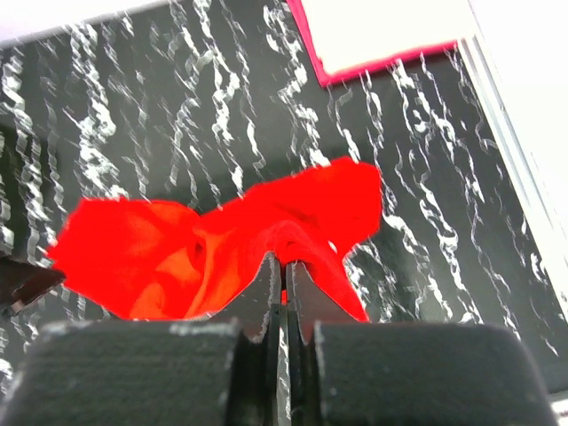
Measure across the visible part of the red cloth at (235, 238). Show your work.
True size ≈ 45.1 cm
Opposite edges: (59, 237), (364, 239)
Size in the image = √((364 - 59)² + (239 - 237)²) = 305 px
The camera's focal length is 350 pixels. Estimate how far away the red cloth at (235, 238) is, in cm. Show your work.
Distance = focal length · true size / size in the image = 350 · 45.1 / 305 = 51.8 cm
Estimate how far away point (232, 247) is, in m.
0.415
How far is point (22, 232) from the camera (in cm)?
53.2
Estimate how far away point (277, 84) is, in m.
0.548
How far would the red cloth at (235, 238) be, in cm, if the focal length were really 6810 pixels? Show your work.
Distance = focal length · true size / size in the image = 6810 · 45.1 / 305 = 1007.0 cm
